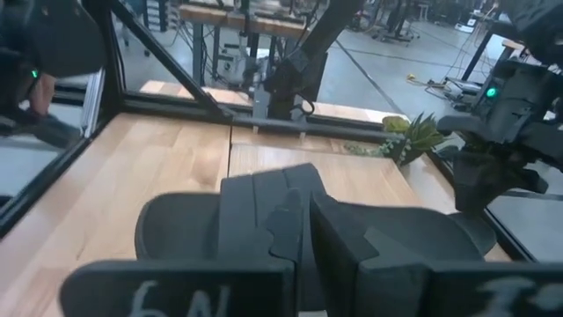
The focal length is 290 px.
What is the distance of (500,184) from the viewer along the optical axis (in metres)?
0.376

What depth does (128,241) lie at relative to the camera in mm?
365

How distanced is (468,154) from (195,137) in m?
0.477

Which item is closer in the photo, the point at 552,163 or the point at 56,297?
the point at 56,297

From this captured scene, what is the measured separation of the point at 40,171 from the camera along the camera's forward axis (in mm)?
436

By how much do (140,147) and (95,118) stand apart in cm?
11.2

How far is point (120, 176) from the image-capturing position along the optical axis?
0.461 metres

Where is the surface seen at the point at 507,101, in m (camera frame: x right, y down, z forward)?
(0.291, -0.070, 0.363)

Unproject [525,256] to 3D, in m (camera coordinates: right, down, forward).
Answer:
(0.379, 0.155, 0.436)

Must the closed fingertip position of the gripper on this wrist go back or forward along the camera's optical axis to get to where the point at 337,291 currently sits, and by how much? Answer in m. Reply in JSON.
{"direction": "back", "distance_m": 0.034}

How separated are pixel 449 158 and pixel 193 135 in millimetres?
573

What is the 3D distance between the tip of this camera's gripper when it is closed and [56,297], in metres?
0.335

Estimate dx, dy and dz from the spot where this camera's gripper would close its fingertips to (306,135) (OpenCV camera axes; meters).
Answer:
(0.050, -0.068, 0.554)

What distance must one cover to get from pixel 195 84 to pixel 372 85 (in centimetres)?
328.5

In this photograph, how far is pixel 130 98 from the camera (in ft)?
2.110

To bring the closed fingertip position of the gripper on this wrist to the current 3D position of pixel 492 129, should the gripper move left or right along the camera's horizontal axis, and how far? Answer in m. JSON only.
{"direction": "right", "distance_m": 0.260}

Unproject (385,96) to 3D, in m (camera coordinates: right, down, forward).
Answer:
(1.215, -0.692, 3.290)

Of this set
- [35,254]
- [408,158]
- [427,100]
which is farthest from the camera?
[427,100]

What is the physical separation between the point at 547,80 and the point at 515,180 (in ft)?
0.419

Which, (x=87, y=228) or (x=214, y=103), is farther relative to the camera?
(x=214, y=103)

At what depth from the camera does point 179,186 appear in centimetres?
46.4

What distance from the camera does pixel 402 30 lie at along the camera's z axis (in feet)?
16.308

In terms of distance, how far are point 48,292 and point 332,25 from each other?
0.543 metres

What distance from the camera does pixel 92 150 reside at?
1.653ft

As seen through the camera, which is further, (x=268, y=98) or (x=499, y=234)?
(x=268, y=98)

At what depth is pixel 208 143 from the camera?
580mm

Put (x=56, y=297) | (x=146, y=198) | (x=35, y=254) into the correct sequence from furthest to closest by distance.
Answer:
(x=146, y=198) > (x=35, y=254) > (x=56, y=297)
